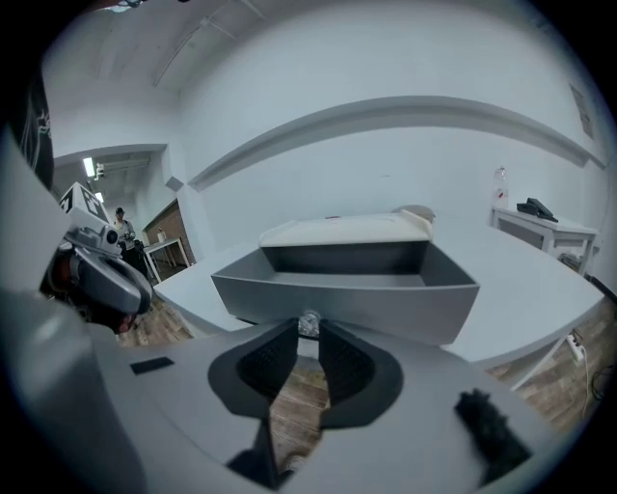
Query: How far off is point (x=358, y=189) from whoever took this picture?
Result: 963 mm
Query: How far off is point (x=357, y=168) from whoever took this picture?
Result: 916 mm
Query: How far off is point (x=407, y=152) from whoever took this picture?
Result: 748 mm
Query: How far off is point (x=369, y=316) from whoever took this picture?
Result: 102 mm
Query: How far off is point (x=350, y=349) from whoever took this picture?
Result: 64 mm
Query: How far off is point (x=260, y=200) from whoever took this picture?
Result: 1334 mm
